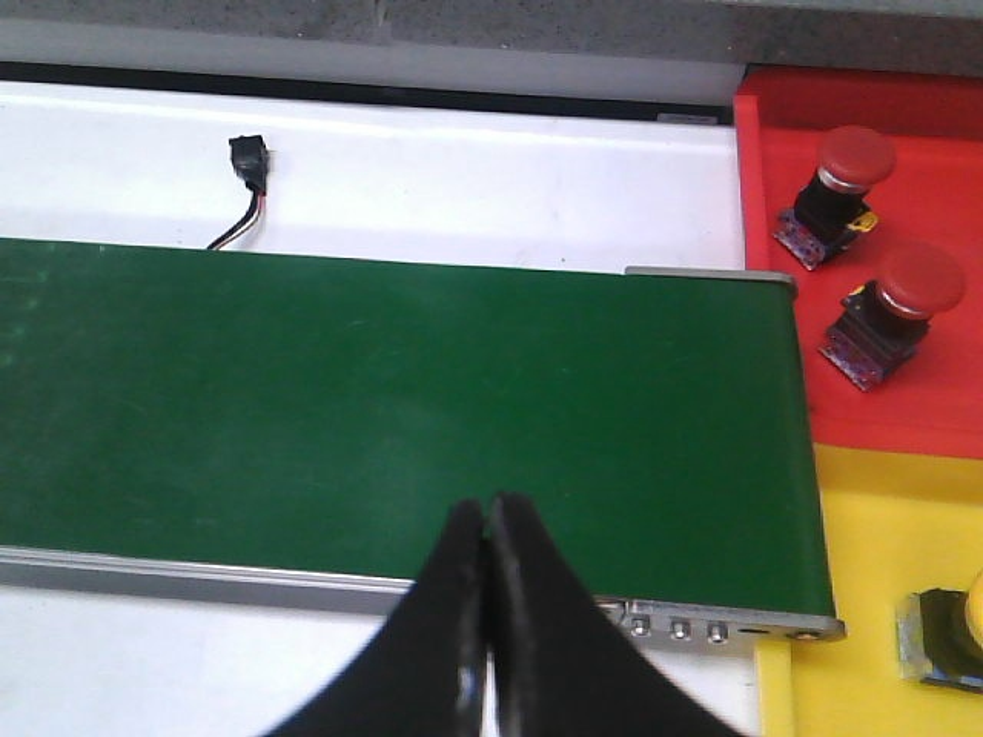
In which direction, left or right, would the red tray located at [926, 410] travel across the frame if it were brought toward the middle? left
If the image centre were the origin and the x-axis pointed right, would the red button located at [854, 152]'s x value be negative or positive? positive
